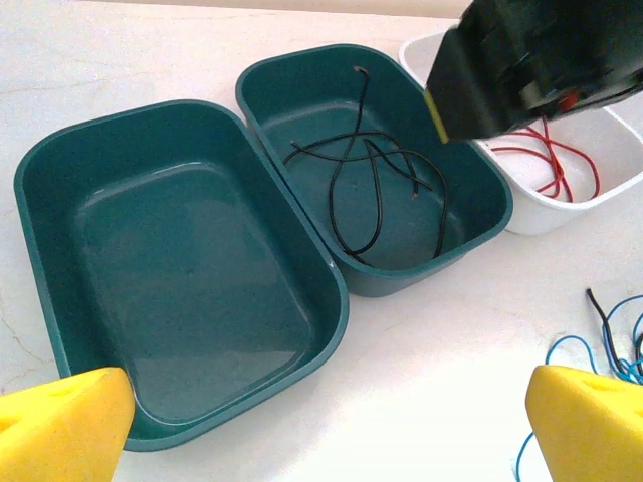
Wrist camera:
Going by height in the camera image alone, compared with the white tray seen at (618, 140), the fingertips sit lower.
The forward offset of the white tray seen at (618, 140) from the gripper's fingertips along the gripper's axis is 31.8 cm.
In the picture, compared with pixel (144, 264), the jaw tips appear lower.
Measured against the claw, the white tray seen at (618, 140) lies right.
